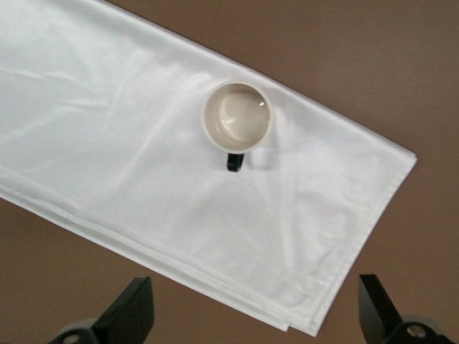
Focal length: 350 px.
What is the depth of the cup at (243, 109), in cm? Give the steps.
Actual size ≈ 10.7 cm
Opposite edges: (214, 144), (259, 90)
Size in the image = √((259 − 214)² + (144 − 90)²) = 70 px
Distance from the camera = focal length × actual size / size in the image = 350 × 10.7 / 70 = 53.5 cm
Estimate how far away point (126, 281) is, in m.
0.593
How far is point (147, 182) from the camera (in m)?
0.565
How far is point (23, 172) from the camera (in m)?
0.572
